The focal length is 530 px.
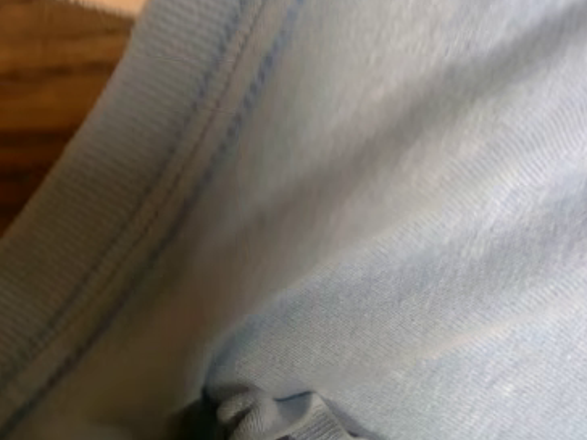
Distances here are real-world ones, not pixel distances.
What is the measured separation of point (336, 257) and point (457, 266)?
2.3cm

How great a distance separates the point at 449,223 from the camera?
9.9cm

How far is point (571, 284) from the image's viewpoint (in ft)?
0.345

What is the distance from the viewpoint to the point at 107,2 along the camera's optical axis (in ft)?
0.277

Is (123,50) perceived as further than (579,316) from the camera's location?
No

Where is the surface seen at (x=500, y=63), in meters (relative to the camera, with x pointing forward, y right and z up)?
(0.097, 0.036, 0.027)

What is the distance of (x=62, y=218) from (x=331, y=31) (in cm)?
5.6

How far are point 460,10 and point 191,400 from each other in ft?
0.273

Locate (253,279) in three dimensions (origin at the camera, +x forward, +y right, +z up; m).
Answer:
(0.093, -0.007, -0.011)

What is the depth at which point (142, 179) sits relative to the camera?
0.288 ft

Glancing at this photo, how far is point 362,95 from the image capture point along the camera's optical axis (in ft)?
0.306

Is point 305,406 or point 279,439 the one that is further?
point 305,406

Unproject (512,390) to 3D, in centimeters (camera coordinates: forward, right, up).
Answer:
(10.7, 4.3, -3.4)

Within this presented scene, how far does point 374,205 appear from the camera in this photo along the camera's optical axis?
9.6 cm

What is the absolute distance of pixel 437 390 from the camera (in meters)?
0.104

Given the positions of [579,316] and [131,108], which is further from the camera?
[579,316]

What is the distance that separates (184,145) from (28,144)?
26 mm

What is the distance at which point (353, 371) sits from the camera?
0.100m

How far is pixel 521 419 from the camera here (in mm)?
108
